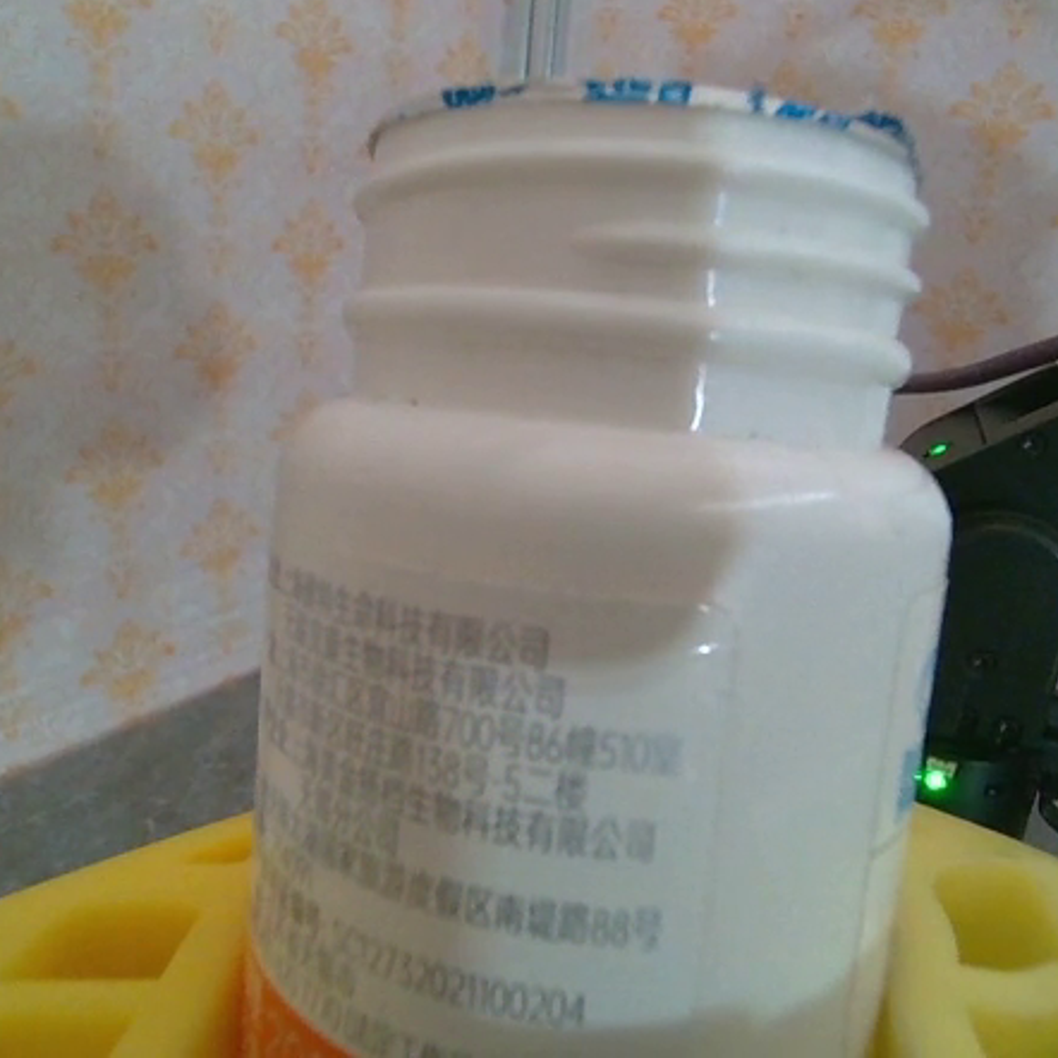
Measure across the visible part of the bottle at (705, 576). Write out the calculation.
Actual size ~ 4.3 cm
Edge pixels: (272, 558), (941, 587)
Size in the image = sqrt((941 - 272)**2 + (587 - 558)**2) = 670 px
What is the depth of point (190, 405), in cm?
56.7
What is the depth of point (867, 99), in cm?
61.2
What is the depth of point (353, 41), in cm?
60.3
